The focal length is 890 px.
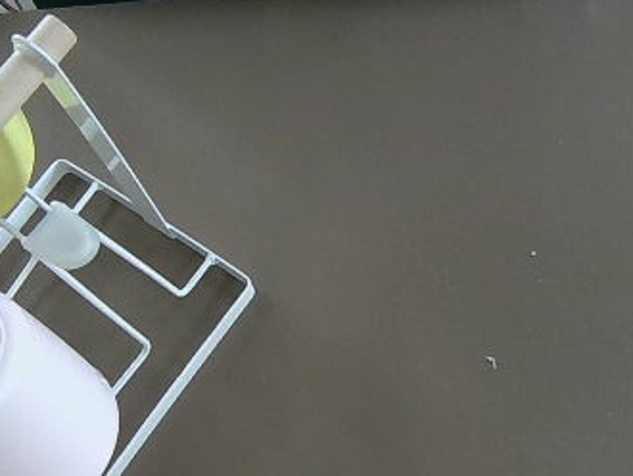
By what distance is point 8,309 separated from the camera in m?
0.313

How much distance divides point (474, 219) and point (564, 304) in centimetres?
6.6

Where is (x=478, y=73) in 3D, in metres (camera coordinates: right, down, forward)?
(0.093, -0.094, 0.512)

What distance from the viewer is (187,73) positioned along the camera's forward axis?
0.527 metres

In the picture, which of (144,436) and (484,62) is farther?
(484,62)

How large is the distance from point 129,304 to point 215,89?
0.135 metres

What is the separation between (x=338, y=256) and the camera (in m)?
0.478

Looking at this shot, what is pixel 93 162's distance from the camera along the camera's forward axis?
508 millimetres

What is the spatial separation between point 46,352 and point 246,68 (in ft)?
0.827

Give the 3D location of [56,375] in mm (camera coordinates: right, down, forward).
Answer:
(-94, 50, 327)

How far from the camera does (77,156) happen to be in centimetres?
51.1

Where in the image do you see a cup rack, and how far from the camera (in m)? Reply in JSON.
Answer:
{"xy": [188, 379], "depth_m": 0.458}

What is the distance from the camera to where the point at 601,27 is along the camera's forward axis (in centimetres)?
51.7

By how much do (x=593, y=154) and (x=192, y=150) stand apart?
0.223m

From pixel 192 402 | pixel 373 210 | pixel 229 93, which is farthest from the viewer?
pixel 229 93

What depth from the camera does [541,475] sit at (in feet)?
1.402

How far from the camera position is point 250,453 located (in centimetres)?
44.3

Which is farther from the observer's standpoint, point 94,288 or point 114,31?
point 114,31
